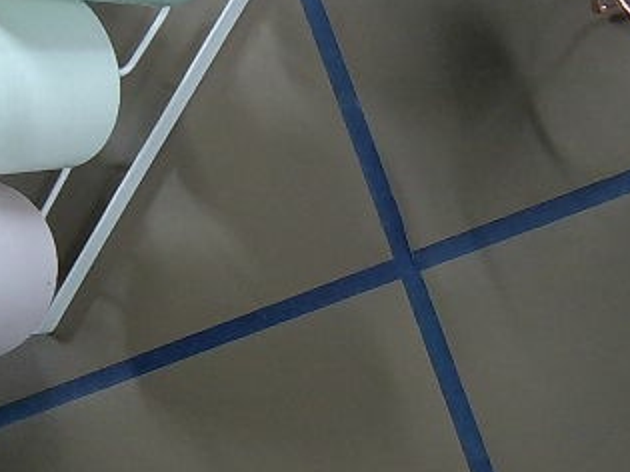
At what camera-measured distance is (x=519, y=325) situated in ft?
1.362

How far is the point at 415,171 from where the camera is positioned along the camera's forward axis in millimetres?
432

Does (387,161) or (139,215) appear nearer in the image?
(387,161)

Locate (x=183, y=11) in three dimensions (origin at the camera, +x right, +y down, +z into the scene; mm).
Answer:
(-65, -112, 466)

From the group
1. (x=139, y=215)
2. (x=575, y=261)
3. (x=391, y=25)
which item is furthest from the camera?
(x=139, y=215)

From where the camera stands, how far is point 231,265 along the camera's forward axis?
17.87 inches

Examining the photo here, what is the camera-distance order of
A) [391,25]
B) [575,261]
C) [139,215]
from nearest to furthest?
[575,261] < [391,25] < [139,215]

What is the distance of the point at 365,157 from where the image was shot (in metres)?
0.439

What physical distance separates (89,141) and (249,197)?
0.101 m

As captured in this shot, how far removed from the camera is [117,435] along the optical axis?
1.526ft

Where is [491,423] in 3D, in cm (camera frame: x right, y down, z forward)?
(7.9, 8.4, 41.6)

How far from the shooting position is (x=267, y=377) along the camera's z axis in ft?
1.462

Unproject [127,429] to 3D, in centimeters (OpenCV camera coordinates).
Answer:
(-9.2, 9.5, 46.4)

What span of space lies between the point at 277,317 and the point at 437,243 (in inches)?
3.33

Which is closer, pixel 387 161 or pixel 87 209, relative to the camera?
pixel 387 161

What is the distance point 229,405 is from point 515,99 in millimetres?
198

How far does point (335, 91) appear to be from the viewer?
44.5cm

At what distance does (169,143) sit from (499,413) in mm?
206

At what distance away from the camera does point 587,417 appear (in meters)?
0.405

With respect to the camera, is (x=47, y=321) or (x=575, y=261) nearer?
(x=575, y=261)

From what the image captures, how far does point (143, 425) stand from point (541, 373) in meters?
0.194

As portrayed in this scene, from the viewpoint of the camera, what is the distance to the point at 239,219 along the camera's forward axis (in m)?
0.454

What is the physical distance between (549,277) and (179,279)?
178 mm
